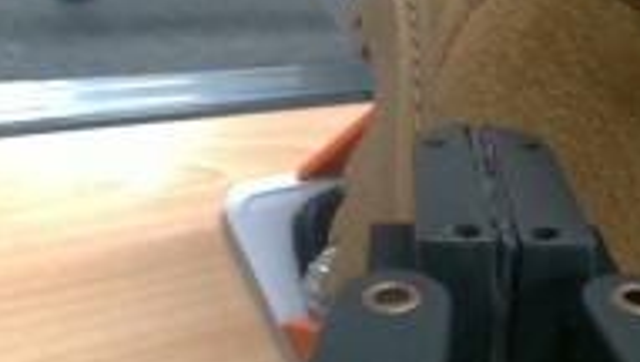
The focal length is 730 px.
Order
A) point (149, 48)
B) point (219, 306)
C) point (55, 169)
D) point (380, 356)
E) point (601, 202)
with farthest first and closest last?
point (149, 48) > point (55, 169) > point (219, 306) > point (601, 202) > point (380, 356)

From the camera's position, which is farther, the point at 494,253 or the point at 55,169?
the point at 55,169

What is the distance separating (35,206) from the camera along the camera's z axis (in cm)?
36.5

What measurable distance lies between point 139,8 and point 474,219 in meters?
1.451

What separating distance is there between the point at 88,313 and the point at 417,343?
0.963 feet

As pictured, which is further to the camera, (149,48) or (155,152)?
(149,48)

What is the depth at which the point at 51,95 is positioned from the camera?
124.6 cm

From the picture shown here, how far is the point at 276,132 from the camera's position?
1.457 ft

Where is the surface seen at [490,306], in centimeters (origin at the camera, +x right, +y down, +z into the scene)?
(2.0, 1.5, 8.4)

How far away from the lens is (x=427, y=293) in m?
0.075

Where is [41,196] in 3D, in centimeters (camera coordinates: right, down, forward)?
(-13.0, 0.7, 37.0)

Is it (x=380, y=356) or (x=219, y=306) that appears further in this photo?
(x=219, y=306)

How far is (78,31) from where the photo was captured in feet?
4.482

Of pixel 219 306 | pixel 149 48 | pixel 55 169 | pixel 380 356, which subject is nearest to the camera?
pixel 380 356

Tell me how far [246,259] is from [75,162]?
101 millimetres

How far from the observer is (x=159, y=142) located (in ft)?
1.356

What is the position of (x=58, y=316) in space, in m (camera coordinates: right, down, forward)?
(-0.111, 0.059, 0.332)

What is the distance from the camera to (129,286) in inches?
13.81

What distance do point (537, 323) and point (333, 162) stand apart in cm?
32.4

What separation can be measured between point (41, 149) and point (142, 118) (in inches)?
35.51

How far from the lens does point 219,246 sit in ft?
1.241

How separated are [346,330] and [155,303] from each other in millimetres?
291

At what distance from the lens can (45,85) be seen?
1255 mm
